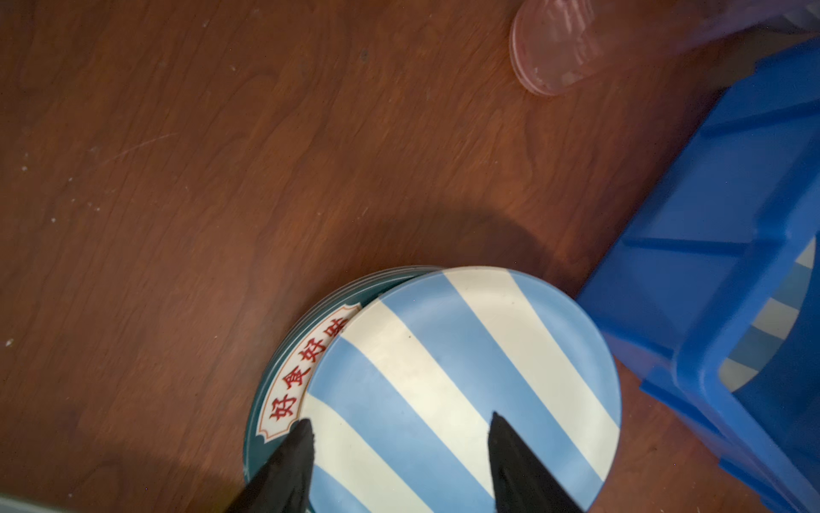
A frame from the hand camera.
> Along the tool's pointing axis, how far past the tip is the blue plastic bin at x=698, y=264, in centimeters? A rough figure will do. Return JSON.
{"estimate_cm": 8}
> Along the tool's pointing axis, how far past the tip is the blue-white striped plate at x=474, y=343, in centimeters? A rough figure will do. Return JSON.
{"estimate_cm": 7}
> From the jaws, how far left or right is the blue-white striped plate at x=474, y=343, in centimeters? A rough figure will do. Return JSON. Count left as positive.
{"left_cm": -4}
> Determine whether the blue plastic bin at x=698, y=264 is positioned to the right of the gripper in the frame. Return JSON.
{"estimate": true}
